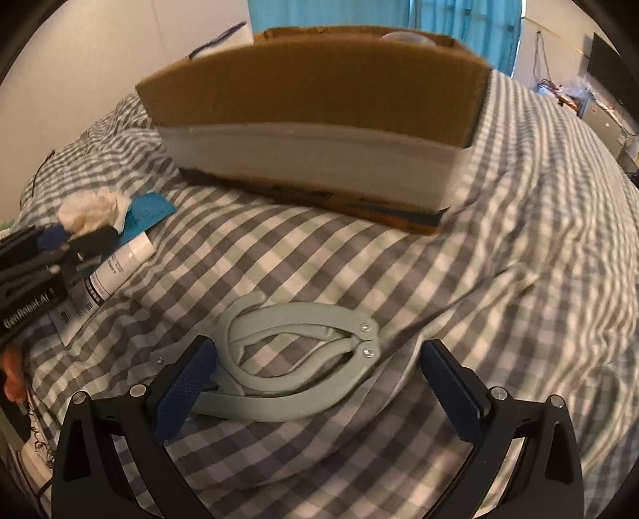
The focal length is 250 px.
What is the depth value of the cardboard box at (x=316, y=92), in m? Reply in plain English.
From the viewpoint of this photo, the cardboard box at (x=316, y=92) is 0.085 m away.
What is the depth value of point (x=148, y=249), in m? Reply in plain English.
From the viewpoint of this photo, point (x=148, y=249) is 0.142 m away.
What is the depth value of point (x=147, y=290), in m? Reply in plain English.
From the viewpoint of this photo, point (x=147, y=290) is 0.126 m away.
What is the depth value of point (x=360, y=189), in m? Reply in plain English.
From the viewpoint of this photo, point (x=360, y=189) is 0.127 m away.
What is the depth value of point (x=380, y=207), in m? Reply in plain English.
From the viewpoint of this photo, point (x=380, y=207) is 0.133 m away.
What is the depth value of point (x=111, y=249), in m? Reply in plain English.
From the viewpoint of this photo, point (x=111, y=249) is 0.129 m away.
